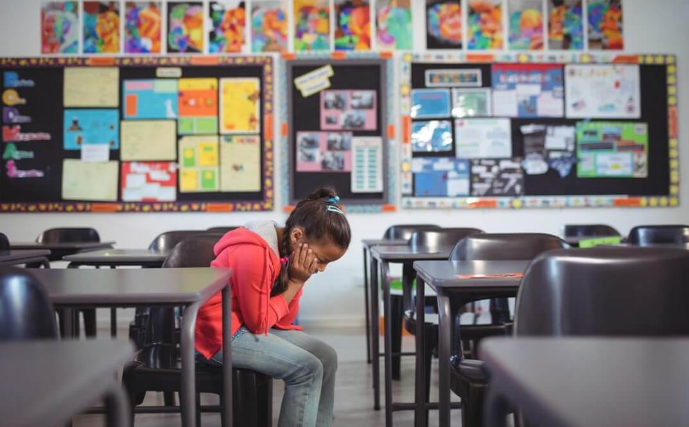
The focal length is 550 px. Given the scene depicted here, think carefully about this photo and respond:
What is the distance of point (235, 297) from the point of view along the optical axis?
59.3 inches

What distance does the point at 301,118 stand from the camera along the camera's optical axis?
4156 millimetres

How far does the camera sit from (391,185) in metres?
4.16

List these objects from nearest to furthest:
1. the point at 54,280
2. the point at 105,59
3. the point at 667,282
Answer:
the point at 667,282
the point at 54,280
the point at 105,59

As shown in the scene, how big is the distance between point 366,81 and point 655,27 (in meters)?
2.26

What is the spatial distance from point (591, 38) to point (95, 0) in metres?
3.73

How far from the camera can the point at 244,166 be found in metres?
4.12

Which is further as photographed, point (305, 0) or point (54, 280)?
point (305, 0)

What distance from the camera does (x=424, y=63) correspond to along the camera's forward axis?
4176mm

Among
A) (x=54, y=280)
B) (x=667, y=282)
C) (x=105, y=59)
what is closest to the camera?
(x=667, y=282)

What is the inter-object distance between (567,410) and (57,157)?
4401mm

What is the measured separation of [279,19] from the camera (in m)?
4.14

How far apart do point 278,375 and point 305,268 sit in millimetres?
323

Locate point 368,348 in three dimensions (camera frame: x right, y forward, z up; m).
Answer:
(0.14, 3.14, -0.76)

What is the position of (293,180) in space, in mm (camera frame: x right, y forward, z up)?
(-384, 4148, 247)

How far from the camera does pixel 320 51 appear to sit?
4.14m

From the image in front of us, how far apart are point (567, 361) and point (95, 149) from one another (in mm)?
4194

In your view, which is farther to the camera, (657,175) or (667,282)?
(657,175)

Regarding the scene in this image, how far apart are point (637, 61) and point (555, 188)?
1152 mm

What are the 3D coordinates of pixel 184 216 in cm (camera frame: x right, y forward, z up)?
(-119, 414, -2)

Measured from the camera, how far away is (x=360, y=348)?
138 inches

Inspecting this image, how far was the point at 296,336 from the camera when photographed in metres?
1.65
